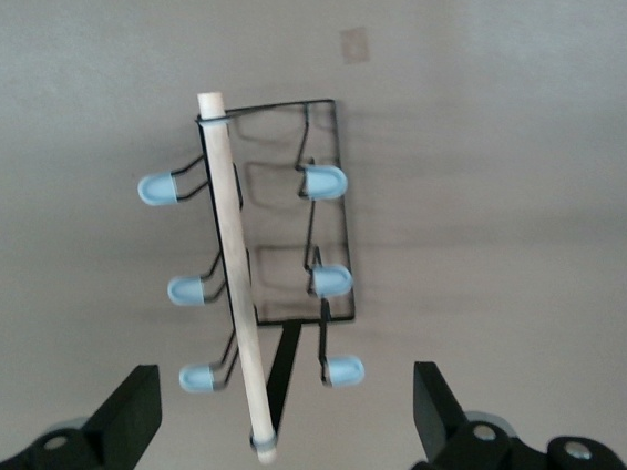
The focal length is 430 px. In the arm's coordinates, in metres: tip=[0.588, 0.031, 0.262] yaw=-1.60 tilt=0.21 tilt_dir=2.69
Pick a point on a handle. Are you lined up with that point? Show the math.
Handle: pixel (237, 272)
Going straight down, the gripper lands at: (328, 195)
Gap right in the picture ≈ -0.045 m
Gap up in the picture ≈ -0.002 m
Picture right, in the arm's axes = (cos(yaw), sin(yaw)) = (cos(-1.60), sin(-1.60)) = (-0.029, -1.000)
Picture up, in the arm's axes = (-sin(yaw), cos(yaw)) = (1.000, -0.029)
Move = gap right × picture right + gap up × picture up = -0.045 × (-0.029, -1.000) + (-0.002) × (1.000, -0.029) = (-0.001, 0.045) m
Goal = tip + move = (0.588, 0.031) + (-0.001, 0.045) = (0.587, 0.076) m
Distance to move = √((-0.001)² + 0.045²) = 0.045 m
Lined up (within 0.02 m)? 0.045 ≥ 0.02, so no
